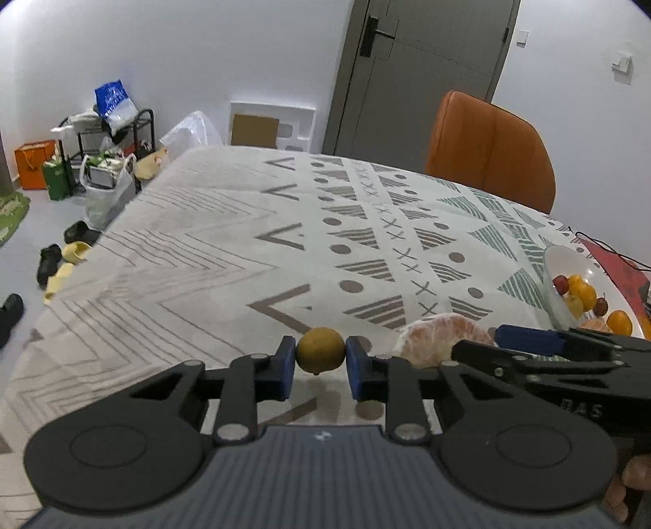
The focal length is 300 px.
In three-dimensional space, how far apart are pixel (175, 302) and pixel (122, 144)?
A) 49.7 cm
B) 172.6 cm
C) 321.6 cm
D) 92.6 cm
B)
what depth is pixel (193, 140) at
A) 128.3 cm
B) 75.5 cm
A)
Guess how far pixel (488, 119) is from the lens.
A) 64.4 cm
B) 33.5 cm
A)
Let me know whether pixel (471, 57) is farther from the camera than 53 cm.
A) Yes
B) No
A)
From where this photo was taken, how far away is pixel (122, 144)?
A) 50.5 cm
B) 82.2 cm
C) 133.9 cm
C)
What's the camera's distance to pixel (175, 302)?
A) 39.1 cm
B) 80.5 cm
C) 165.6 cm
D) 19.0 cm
D)
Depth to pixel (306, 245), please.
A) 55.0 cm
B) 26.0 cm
B)
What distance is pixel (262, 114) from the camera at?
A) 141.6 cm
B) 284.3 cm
A)
